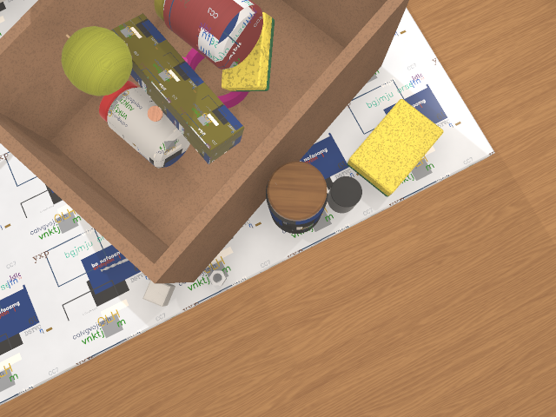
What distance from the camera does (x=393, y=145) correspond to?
57.9cm

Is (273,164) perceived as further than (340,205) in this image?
No

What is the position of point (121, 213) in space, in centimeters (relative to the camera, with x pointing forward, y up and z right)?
(53.7, -0.6, -19.2)

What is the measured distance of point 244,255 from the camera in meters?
0.590

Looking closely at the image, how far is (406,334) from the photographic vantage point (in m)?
1.297

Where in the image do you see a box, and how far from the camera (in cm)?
[179, 90], 50.5 cm

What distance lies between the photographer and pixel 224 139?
49.9 cm

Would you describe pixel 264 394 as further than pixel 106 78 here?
Yes

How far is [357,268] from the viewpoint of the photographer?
4.369 feet

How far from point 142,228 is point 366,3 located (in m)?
0.383

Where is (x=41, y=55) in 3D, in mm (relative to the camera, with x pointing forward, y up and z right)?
(505, 176, -272)

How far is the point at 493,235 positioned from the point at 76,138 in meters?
1.194

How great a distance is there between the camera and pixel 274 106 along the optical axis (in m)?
0.619

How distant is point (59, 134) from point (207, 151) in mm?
260

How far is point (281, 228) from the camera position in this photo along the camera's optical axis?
23.05 inches

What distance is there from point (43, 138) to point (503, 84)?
135.4 cm

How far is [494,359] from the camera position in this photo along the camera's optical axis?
50.33 inches

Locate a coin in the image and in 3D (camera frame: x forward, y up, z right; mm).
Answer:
[155,114], at (546, 117, -153)
